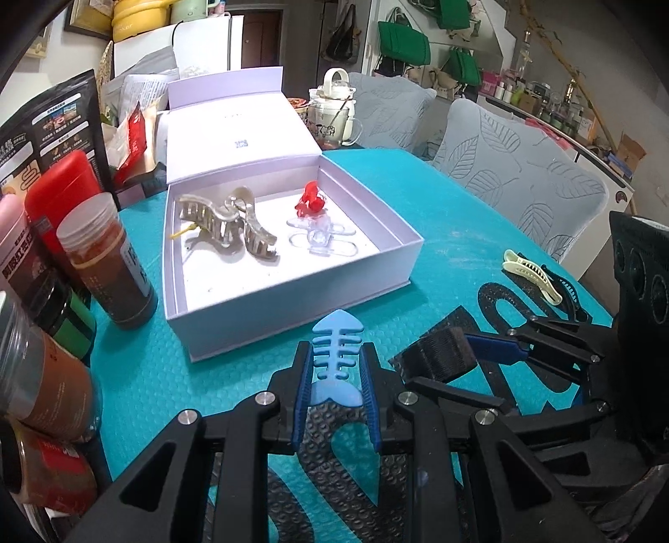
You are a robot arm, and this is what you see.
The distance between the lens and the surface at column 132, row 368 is 0.163 metres.
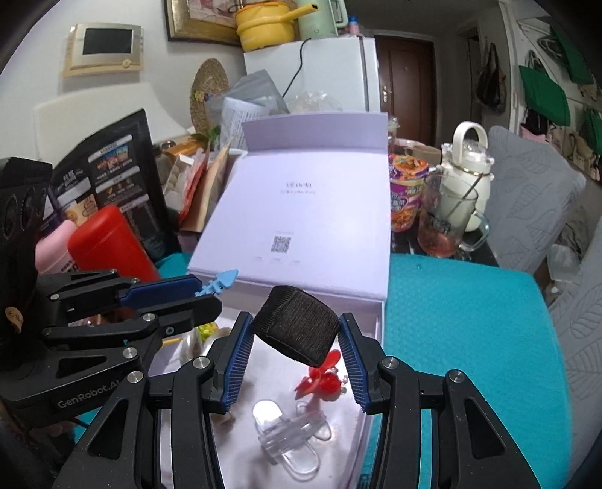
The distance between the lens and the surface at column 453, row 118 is 2.132 metres.
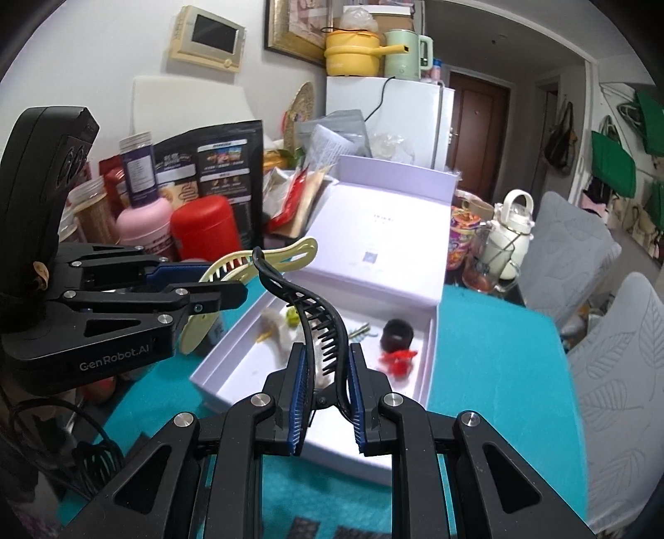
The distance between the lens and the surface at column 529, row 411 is 0.224 metres.
